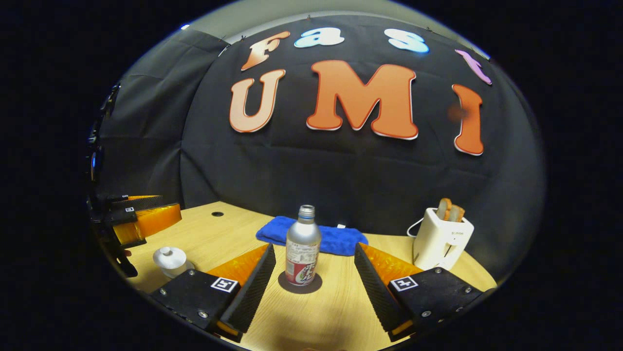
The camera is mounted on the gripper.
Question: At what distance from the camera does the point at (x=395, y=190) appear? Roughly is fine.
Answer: roughly 44 cm

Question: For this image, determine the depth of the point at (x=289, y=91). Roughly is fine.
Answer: roughly 47 cm

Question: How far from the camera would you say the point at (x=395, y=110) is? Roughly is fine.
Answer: roughly 38 cm

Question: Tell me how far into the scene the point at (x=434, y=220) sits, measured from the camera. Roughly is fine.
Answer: roughly 29 cm

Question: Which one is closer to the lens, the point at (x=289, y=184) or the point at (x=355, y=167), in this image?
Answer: the point at (x=355, y=167)

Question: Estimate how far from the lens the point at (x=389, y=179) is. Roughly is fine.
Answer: roughly 44 cm

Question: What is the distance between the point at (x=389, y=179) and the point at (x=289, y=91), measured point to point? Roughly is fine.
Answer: roughly 48 cm

